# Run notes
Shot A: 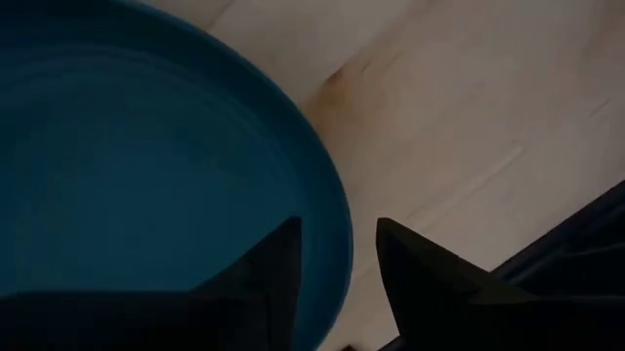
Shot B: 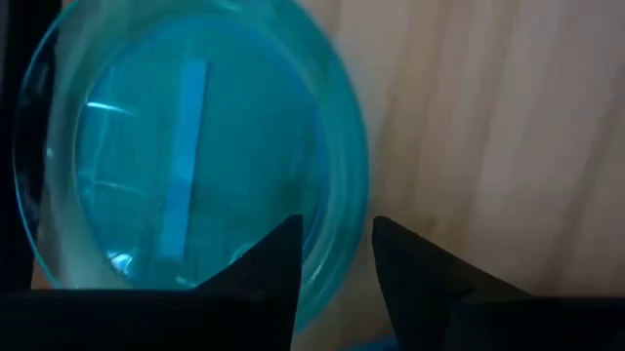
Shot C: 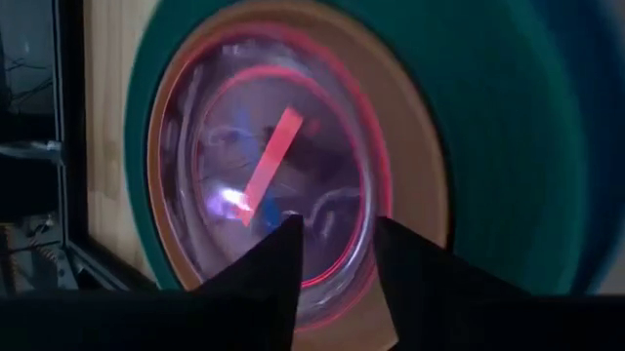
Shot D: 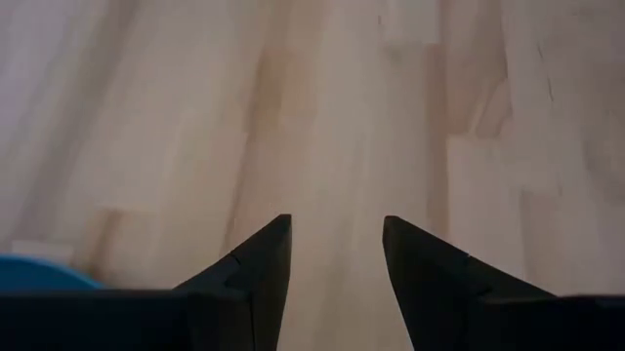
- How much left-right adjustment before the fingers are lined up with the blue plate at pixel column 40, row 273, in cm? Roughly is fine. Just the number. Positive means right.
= -17
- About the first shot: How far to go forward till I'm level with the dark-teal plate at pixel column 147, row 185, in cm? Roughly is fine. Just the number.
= 3
